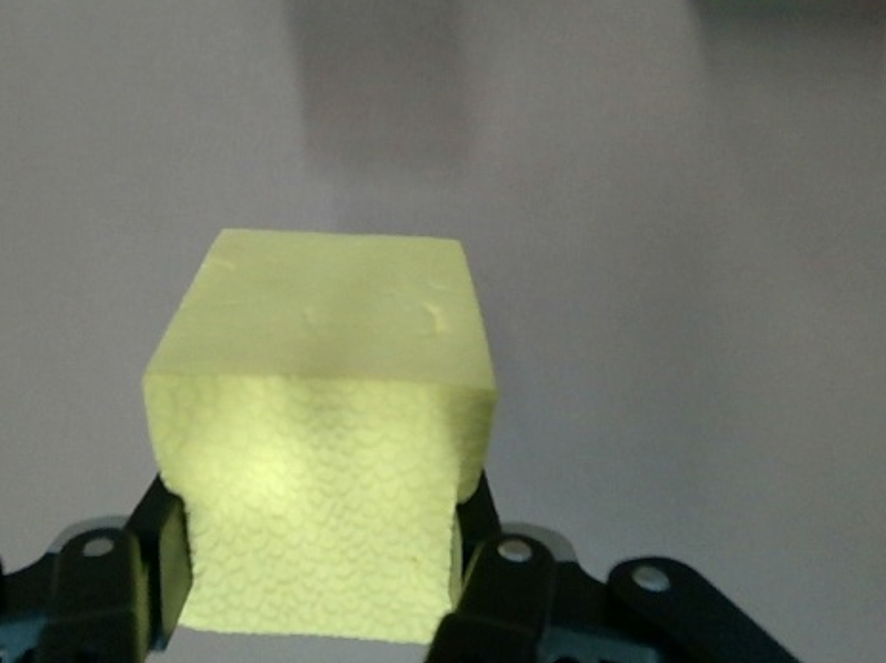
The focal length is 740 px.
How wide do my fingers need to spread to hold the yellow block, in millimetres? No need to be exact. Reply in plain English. 60 millimetres or so.
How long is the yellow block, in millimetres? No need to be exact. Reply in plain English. About 87 millimetres.
